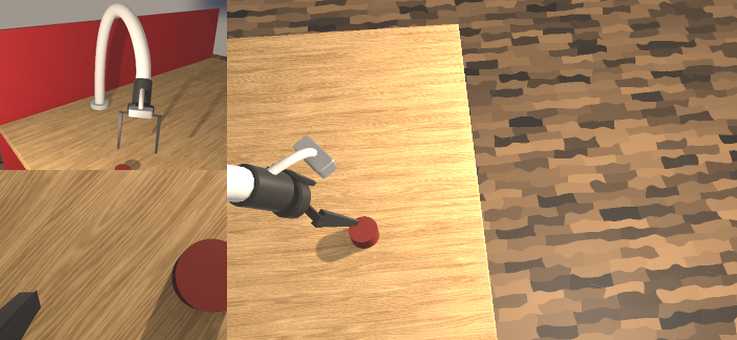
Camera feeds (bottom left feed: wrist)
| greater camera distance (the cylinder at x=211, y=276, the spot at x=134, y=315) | spot at x=134, y=315 |
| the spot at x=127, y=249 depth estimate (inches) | 8.2 |
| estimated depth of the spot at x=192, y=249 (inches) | 6.9 |
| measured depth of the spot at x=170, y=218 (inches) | 8.1 |
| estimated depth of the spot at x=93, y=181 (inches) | 8.6 |
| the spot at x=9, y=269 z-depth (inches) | 8.5 |
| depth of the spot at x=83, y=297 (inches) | 8.1 |
